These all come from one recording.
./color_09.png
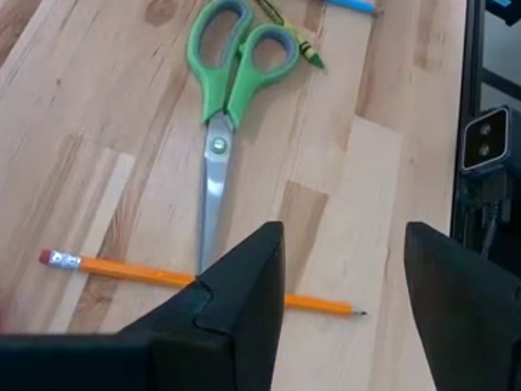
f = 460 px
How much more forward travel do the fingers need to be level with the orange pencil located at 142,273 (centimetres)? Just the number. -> 12.0
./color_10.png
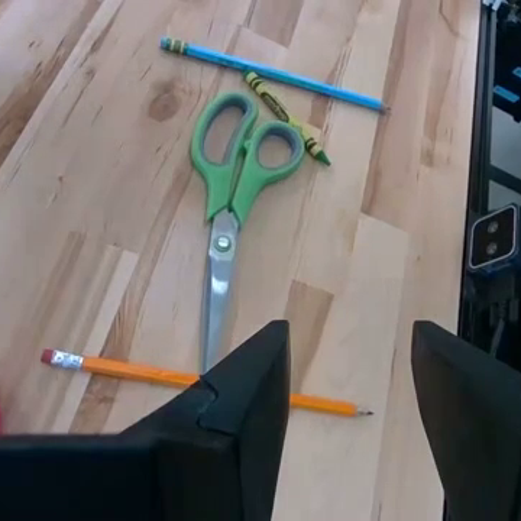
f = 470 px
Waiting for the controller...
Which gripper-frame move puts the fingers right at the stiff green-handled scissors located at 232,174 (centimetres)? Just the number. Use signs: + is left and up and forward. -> (6.6, 0.5, 21.7)
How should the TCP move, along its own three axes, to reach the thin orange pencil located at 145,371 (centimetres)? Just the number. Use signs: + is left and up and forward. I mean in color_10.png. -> (10.2, -8.5, 12.1)
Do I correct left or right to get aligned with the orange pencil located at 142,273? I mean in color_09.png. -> left
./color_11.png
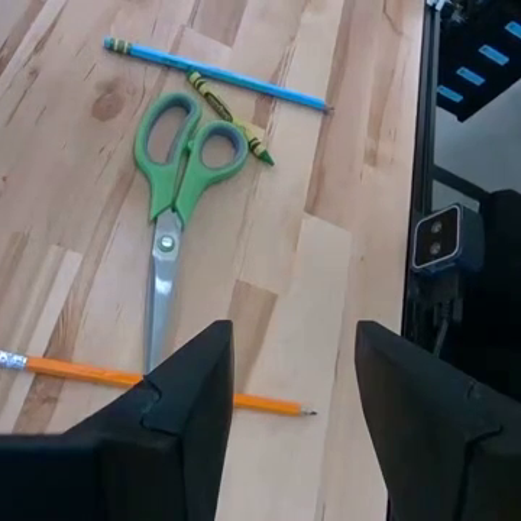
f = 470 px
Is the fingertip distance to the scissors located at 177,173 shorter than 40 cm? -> Yes
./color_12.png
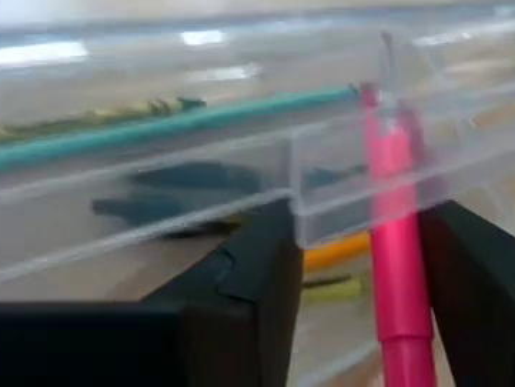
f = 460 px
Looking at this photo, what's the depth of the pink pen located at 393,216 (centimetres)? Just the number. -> 8.9
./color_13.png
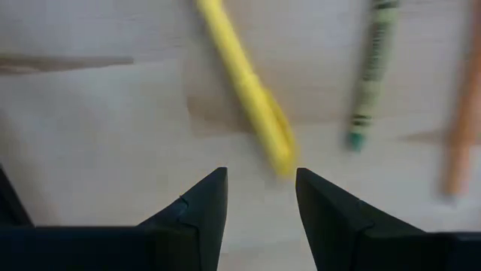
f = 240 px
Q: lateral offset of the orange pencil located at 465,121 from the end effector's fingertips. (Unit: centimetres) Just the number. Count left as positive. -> -13.6
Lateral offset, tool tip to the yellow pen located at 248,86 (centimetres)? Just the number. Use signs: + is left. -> 0.7
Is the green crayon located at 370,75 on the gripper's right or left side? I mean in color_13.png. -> right
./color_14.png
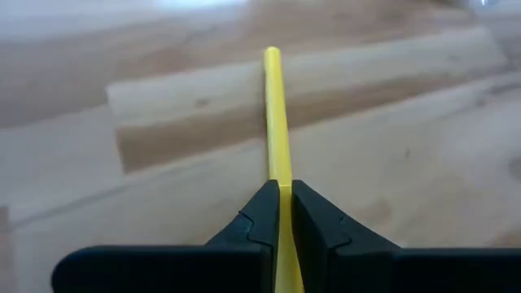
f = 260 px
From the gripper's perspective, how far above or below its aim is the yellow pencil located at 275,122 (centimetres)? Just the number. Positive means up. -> 2.6
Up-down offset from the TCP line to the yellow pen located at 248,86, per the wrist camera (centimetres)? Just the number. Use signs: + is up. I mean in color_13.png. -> 3.7
